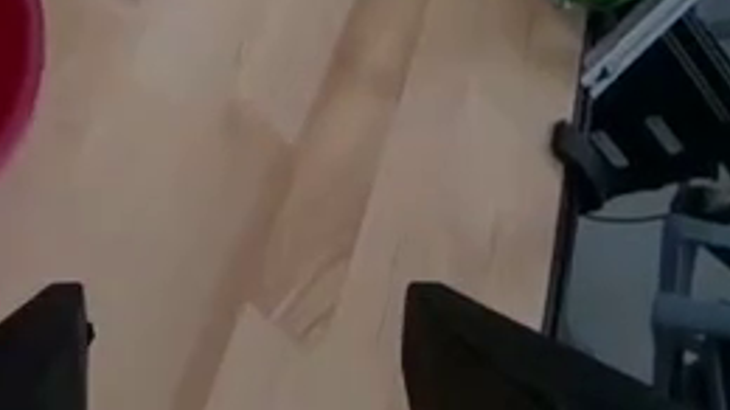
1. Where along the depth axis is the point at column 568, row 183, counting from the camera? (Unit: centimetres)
60.9 centimeters
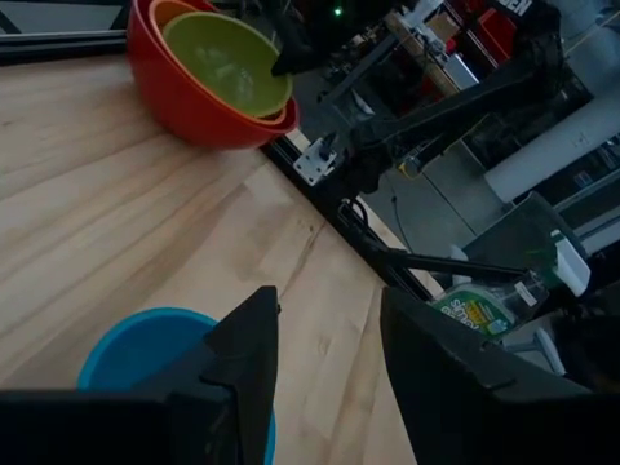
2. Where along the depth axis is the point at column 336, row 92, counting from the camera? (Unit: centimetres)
302.3 centimeters
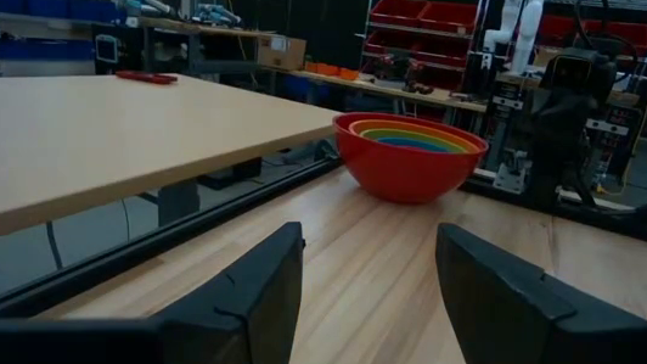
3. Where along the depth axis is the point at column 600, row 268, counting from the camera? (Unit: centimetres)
49.9 centimeters
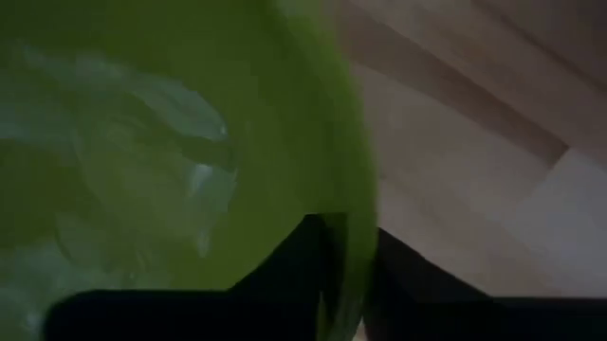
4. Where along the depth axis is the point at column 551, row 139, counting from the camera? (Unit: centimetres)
14.4 centimeters
